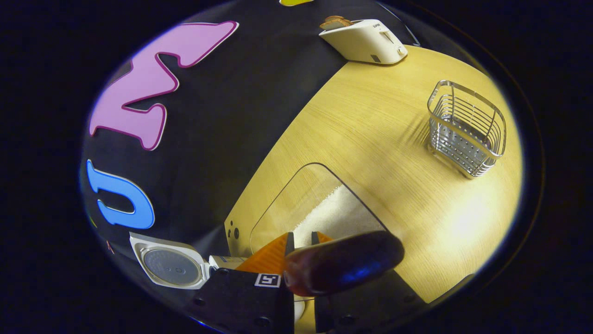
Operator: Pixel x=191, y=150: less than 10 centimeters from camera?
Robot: nope
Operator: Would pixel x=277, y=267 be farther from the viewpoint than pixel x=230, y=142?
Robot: nope
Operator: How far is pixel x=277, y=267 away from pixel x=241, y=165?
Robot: 41.9 centimeters
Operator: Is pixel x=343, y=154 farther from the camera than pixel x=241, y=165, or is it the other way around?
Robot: pixel x=241, y=165
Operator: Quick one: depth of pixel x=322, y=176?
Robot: 31.4 centimeters
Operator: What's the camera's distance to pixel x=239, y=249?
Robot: 47.6 centimeters
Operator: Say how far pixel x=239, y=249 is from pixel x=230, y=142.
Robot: 45.1 centimeters
